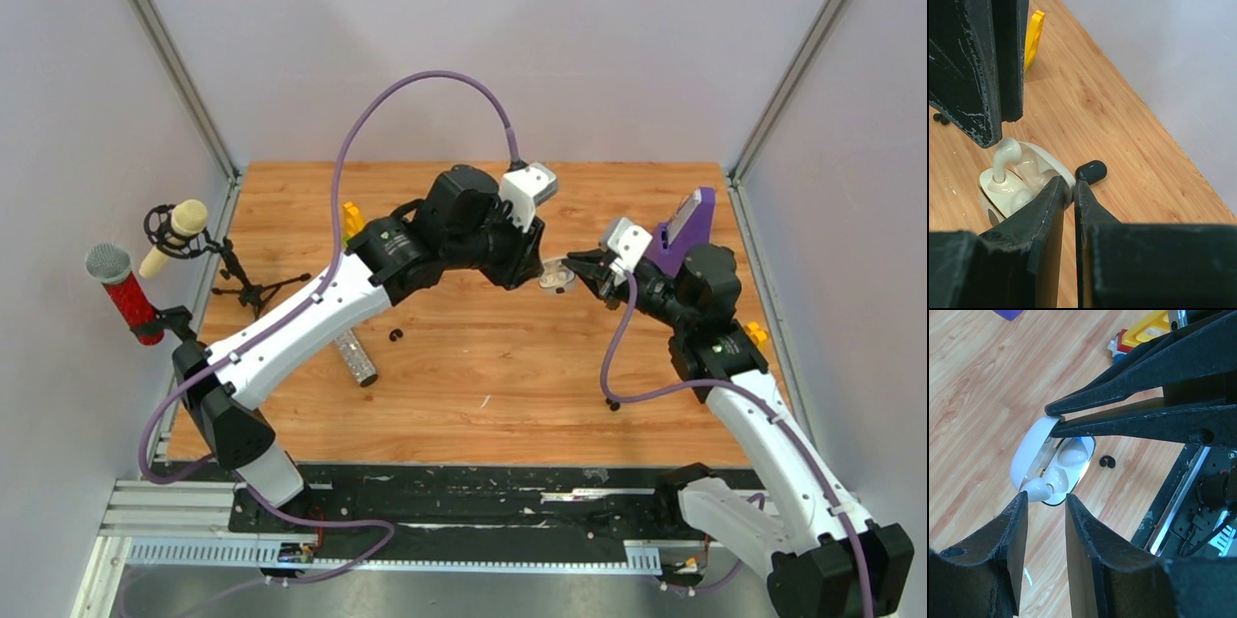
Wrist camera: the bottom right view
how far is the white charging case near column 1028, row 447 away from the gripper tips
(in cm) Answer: 3.2
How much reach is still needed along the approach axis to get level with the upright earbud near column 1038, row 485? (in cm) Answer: 1.1
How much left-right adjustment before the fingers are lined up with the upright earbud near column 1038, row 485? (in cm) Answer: left 0.5
